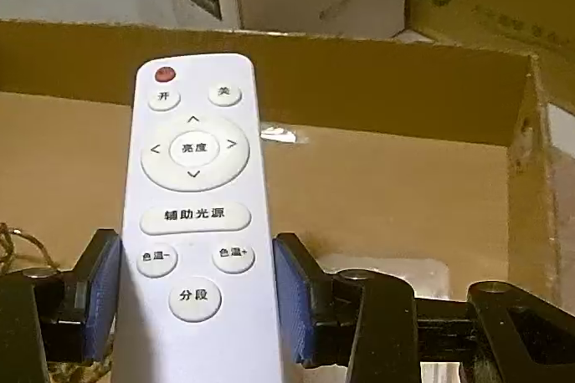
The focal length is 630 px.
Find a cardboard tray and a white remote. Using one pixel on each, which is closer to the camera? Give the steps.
Cardboard tray: pixel (399, 150), depth ≈ 32.5 cm
White remote: pixel (195, 331), depth ≈ 12.0 cm
Comparison: 12.0 < 32.5
Closer to the camera: white remote
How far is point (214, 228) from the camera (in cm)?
13.9
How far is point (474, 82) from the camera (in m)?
0.29
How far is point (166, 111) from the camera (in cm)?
17.0
